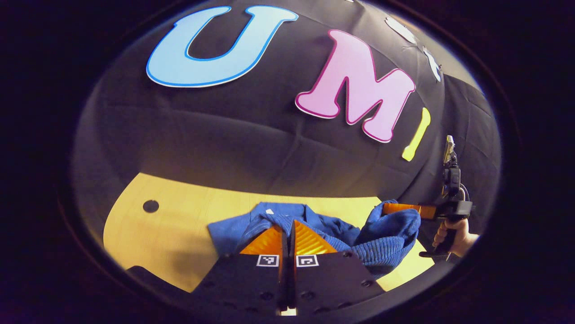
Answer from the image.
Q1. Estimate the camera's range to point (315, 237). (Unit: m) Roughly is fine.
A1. around 0.10m

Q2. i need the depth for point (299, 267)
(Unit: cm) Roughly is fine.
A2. around 6cm

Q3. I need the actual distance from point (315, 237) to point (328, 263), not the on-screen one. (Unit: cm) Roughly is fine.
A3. around 4cm

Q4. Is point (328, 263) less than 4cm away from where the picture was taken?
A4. no

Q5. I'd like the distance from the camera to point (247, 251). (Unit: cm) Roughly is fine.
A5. around 8cm

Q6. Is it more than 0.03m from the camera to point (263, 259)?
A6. yes

